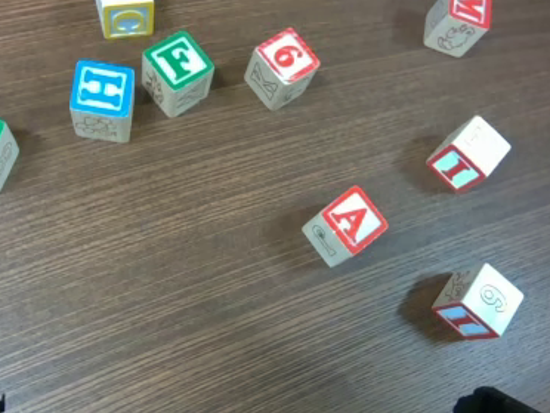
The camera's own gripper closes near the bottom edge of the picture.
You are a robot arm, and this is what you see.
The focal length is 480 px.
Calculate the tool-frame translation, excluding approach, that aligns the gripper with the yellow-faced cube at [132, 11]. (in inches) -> 2.3 to the left; 2.8 up
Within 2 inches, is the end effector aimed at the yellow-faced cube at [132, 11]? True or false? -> false
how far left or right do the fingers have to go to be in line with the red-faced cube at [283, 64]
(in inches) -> 1.0 to the right
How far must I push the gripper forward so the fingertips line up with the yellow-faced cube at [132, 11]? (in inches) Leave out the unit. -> 9.0
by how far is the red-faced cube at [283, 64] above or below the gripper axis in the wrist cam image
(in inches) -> 1.7 up
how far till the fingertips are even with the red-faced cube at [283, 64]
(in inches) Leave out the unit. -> 8.6
